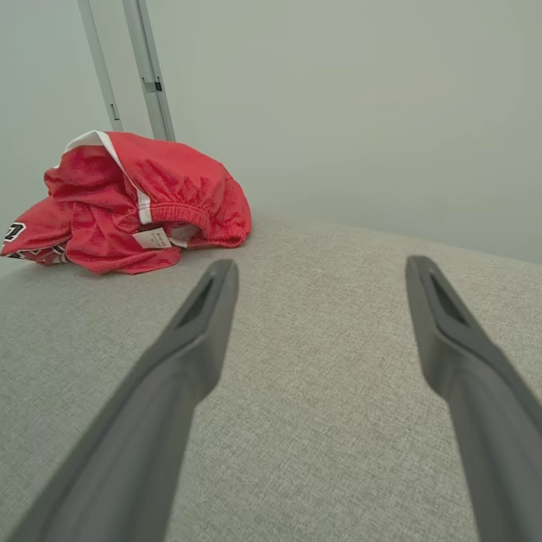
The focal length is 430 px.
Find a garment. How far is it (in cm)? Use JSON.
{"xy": [144, 196], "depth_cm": 40.7}
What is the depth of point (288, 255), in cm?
43.7
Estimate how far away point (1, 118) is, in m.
0.741
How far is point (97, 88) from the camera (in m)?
0.889
